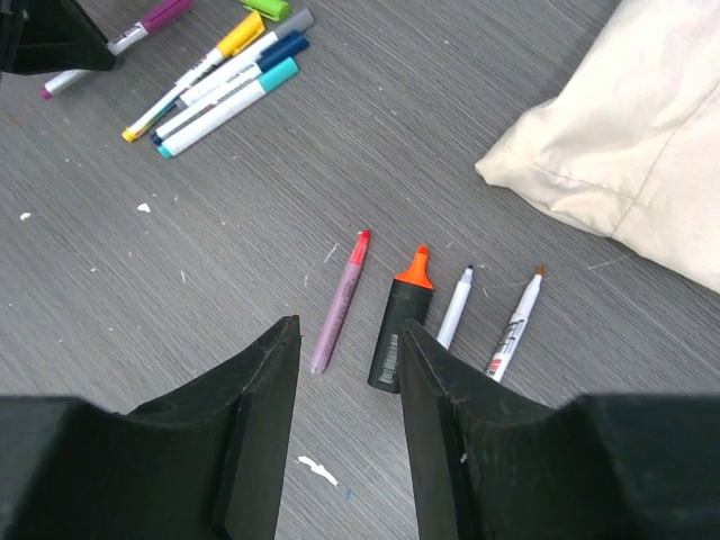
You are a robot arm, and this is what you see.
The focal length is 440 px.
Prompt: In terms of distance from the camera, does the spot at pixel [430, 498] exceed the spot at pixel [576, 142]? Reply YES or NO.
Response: NO

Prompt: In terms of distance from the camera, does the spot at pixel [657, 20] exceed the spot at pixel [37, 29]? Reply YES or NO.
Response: NO

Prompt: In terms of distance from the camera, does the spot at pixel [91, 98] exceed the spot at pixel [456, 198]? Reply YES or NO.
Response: YES

